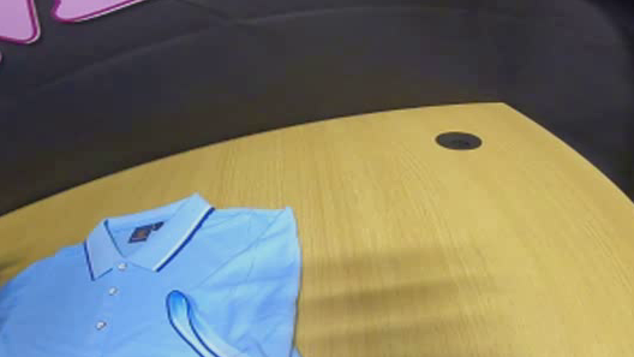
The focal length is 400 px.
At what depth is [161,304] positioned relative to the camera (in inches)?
12.29

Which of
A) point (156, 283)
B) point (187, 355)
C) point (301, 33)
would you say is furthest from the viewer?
point (301, 33)

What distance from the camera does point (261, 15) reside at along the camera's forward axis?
456mm

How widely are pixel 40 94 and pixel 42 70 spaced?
5.0cm

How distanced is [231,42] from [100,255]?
14.01 inches

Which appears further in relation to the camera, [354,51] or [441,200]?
[354,51]

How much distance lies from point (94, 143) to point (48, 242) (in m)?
0.199

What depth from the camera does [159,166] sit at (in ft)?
1.938

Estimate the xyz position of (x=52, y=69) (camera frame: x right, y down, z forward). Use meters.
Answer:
(-0.335, -0.202, 0.422)

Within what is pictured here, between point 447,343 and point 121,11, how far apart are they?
0.513 meters

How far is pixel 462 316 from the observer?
260 millimetres

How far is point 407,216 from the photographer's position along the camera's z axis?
1.208 feet

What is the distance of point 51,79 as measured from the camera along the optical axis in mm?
433

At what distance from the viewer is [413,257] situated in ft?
1.051

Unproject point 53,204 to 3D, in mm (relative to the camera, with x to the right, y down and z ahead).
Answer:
(-475, 28, 582)

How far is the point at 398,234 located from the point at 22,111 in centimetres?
54.9

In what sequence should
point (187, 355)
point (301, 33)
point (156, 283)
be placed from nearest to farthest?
point (187, 355)
point (156, 283)
point (301, 33)

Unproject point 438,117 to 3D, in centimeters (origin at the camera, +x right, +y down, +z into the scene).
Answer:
(18.2, -11.1, 54.8)

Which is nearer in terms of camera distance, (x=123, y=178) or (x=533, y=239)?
(x=533, y=239)

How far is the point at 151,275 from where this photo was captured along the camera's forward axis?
0.349 metres

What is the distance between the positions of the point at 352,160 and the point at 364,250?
0.558ft

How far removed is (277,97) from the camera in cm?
56.5

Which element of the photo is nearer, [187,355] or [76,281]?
[187,355]
